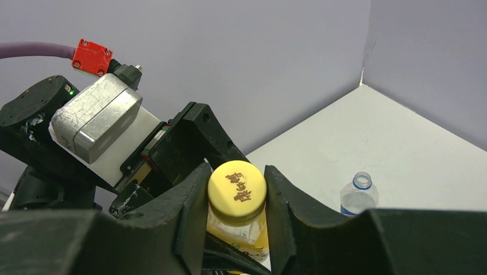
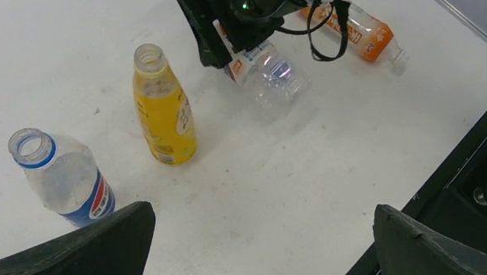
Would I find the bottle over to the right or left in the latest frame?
Left

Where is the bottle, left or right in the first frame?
Right

